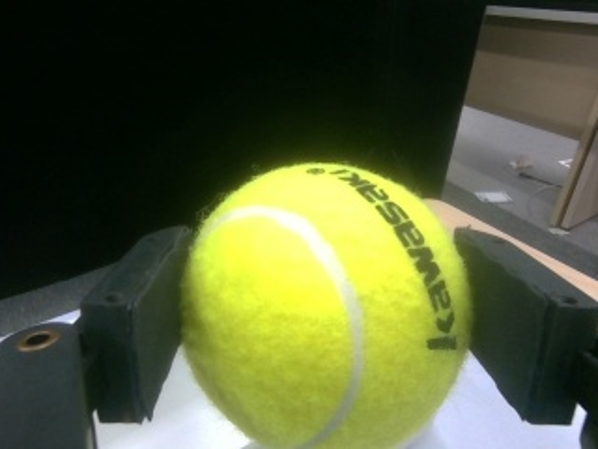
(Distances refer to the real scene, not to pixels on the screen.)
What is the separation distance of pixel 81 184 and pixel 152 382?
110.8 cm

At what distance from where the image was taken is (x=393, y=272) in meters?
0.067

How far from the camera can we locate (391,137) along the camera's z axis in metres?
1.382

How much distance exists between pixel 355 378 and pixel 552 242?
1.757 metres

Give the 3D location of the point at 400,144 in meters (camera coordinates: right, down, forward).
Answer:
(0.341, -0.267, 1.377)

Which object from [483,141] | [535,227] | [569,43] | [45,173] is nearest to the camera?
[45,173]

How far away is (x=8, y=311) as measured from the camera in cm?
120.4

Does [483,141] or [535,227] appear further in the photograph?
[483,141]

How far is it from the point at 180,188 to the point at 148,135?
18.2 centimetres

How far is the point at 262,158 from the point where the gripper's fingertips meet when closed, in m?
1.161

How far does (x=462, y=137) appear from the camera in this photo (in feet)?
8.002

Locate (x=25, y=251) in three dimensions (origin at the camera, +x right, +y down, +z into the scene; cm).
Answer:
(-72.7, 7.2, 104.1)

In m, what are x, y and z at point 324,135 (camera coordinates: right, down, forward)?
(0.080, -0.285, 1.311)

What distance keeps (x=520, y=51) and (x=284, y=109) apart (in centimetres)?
96.6

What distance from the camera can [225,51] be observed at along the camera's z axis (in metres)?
1.033

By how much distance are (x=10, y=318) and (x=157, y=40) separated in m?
0.932

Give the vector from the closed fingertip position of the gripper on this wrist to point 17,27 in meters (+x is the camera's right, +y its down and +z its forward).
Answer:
(-0.585, -0.416, 0.696)

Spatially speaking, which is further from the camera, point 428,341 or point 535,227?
point 535,227

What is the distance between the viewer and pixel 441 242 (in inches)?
3.01

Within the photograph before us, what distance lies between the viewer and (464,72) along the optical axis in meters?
1.167

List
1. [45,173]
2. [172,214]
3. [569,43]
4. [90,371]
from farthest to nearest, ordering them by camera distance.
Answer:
[569,43] > [172,214] > [45,173] > [90,371]

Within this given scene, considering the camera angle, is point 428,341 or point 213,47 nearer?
point 428,341

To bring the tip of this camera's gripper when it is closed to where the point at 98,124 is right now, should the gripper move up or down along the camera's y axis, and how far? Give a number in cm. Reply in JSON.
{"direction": "up", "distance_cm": 25.4}

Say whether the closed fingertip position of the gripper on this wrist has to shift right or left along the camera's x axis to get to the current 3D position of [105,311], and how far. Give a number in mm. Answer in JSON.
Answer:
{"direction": "left", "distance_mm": 32}

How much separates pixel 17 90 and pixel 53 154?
15.8 centimetres

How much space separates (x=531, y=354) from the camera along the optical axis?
67mm

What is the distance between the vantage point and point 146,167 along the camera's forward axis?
1086mm
